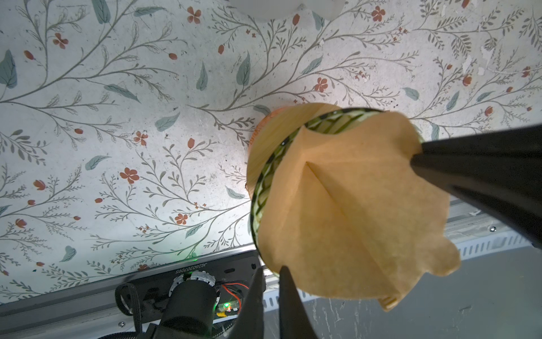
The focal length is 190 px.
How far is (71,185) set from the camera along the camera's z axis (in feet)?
0.73

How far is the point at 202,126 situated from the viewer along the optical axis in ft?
0.72

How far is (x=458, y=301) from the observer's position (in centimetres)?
36.5

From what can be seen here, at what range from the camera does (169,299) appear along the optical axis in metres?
0.28

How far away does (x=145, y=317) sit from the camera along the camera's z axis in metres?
0.29

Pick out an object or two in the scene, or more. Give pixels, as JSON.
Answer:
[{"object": "coffee filter", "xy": [338, 205]}]

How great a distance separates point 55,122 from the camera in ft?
0.66

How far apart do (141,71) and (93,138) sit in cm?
9.0

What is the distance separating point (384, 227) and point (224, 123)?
182mm

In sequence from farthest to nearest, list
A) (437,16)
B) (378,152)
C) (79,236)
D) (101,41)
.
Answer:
1. (79,236)
2. (437,16)
3. (101,41)
4. (378,152)

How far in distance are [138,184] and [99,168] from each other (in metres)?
0.04

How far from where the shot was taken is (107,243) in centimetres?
25.0

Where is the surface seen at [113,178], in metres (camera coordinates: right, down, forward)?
(-0.188, 0.010, 0.226)

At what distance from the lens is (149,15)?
0.603ft

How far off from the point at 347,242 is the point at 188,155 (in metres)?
0.19

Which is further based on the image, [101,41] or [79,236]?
[79,236]

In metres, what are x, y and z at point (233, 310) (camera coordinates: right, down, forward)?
(-0.060, 0.205, 0.298)

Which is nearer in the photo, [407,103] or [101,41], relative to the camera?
[101,41]
